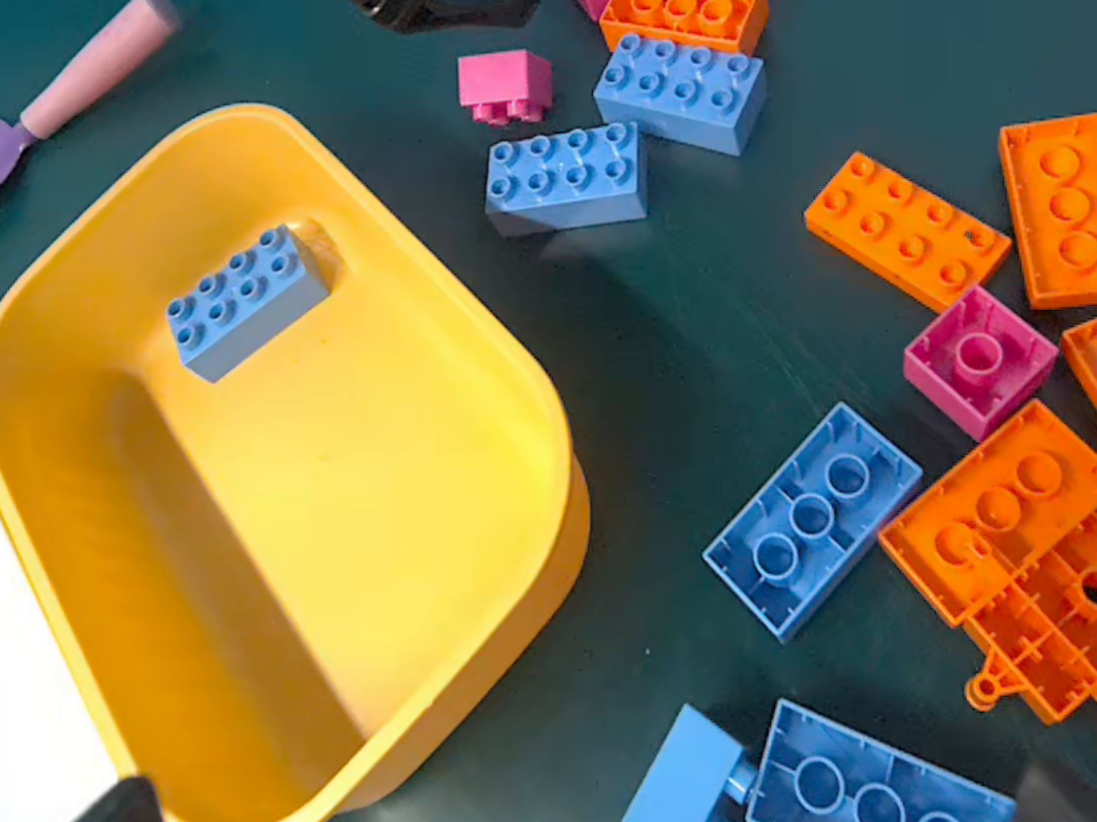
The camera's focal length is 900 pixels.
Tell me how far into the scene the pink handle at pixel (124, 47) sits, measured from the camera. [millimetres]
Roughly 489 millimetres.

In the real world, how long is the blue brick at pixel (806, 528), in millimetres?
Roughly 64 millimetres.

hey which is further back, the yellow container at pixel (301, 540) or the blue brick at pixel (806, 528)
The yellow container.

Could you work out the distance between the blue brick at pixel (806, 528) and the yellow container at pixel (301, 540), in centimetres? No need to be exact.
Roughly 19 centimetres.

